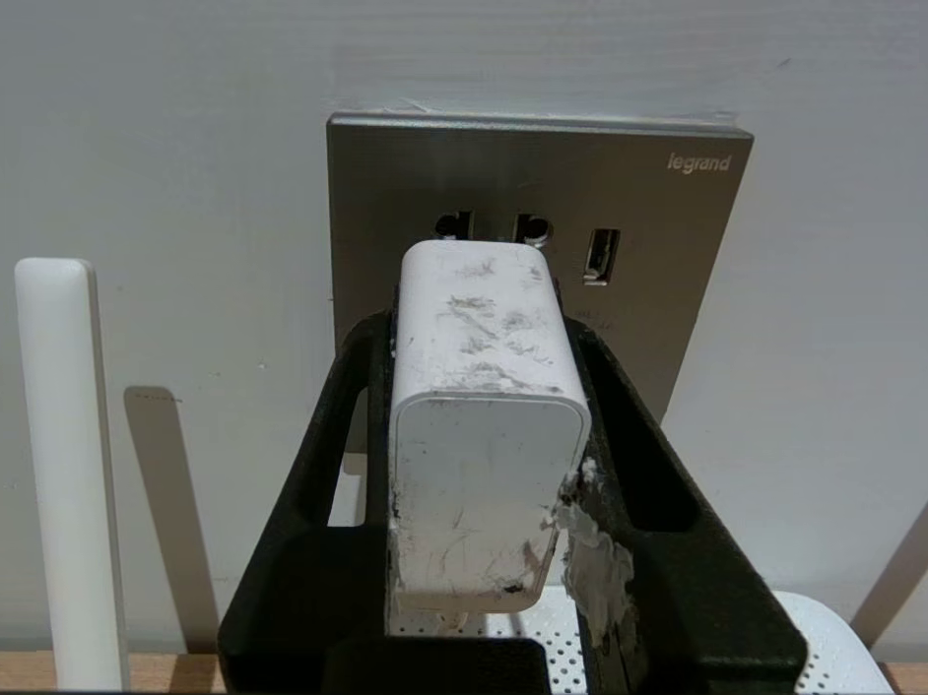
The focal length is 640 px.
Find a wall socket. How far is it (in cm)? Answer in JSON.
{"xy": [605, 190], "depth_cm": 12.8}
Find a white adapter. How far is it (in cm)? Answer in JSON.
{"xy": [491, 411], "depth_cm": 9.0}
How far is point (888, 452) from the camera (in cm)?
18.2
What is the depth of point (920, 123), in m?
0.130
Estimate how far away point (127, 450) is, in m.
0.178
